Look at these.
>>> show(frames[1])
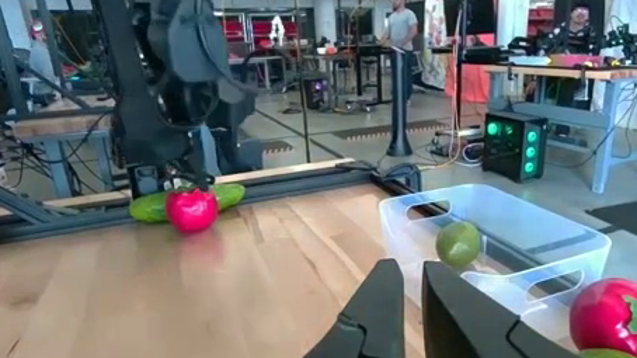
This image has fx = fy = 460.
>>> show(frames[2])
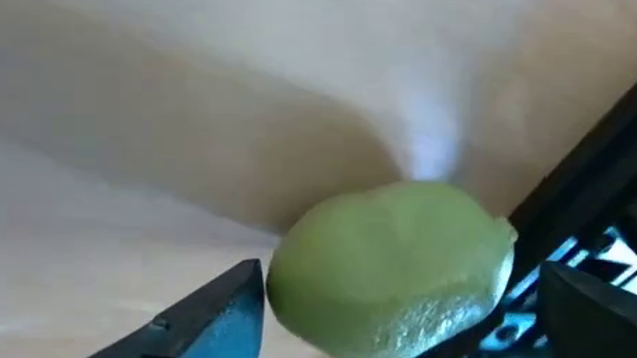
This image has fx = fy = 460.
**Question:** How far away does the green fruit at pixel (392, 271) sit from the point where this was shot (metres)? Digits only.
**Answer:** 0.11

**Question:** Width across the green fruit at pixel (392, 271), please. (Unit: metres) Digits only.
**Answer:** 0.06

